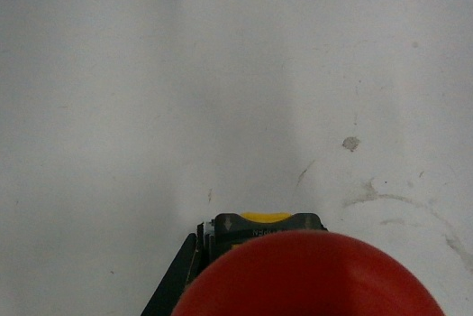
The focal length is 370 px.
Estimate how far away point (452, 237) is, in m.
0.12
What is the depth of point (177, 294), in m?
0.07
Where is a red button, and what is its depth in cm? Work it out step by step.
Position in the image: (305, 311)
Edges: (178, 302), (436, 302)
Span in pixels = 436 - 178 = 258 px
Real span: about 4.2 cm
Distance = focal length * real span / span in pixels = 370 * 4.2 / 258 = 6.0 cm
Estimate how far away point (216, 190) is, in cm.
11.5
